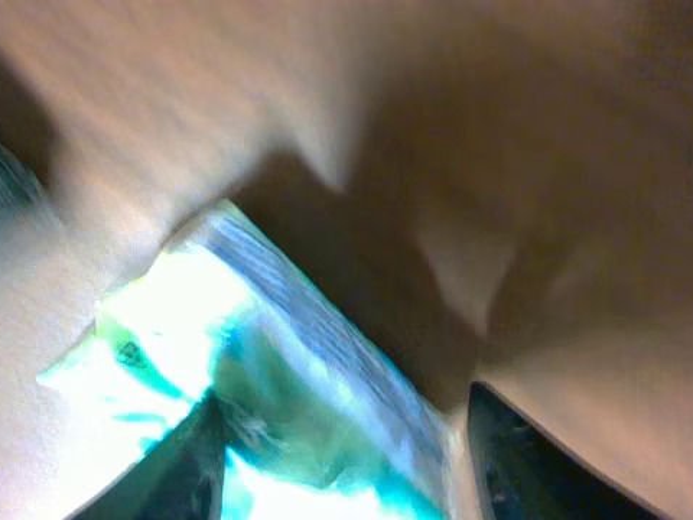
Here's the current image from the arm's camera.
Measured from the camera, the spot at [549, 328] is 10 cm away.
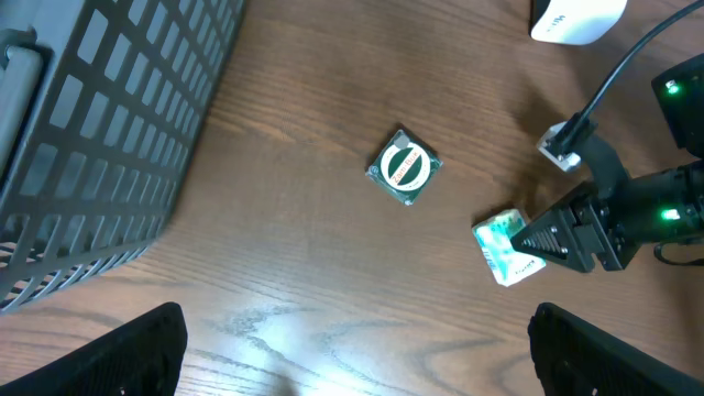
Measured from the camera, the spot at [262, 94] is 42 cm away.
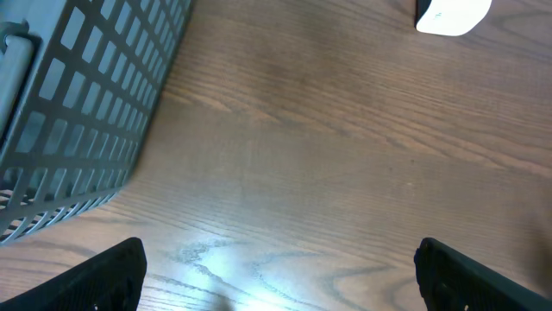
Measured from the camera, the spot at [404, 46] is 45 cm away.
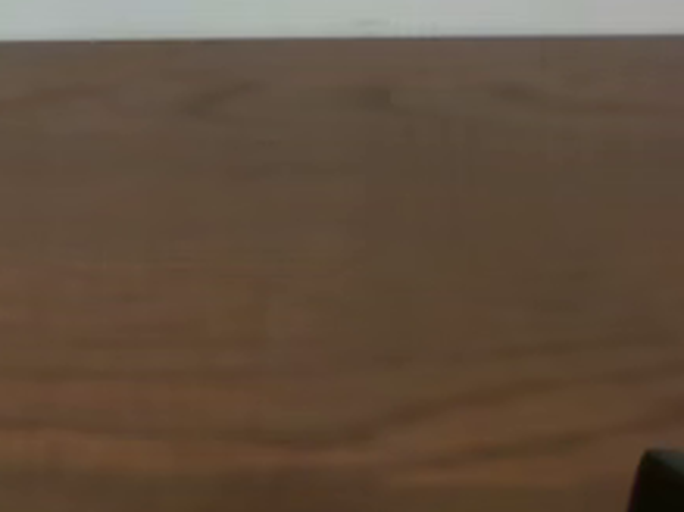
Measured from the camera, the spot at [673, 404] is 38 cm away.
